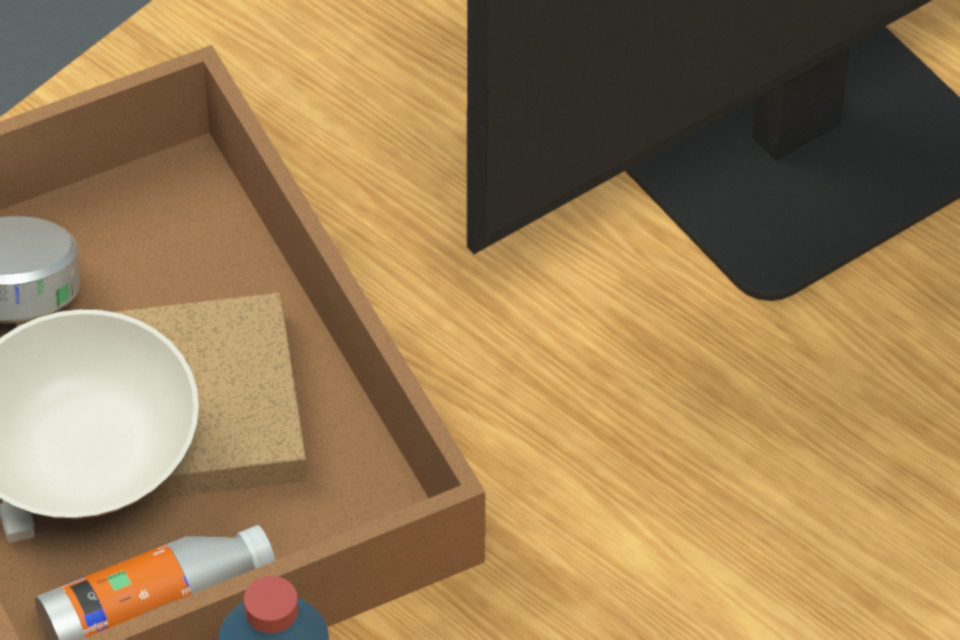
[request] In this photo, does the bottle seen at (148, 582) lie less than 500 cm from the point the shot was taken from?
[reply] Yes.
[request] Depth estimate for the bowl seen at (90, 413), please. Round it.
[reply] 232 cm.
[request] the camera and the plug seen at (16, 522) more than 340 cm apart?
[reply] No.
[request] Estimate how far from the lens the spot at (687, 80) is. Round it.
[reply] 233 cm.
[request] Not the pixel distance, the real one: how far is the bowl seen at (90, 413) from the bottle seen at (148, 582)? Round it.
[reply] 14 cm.
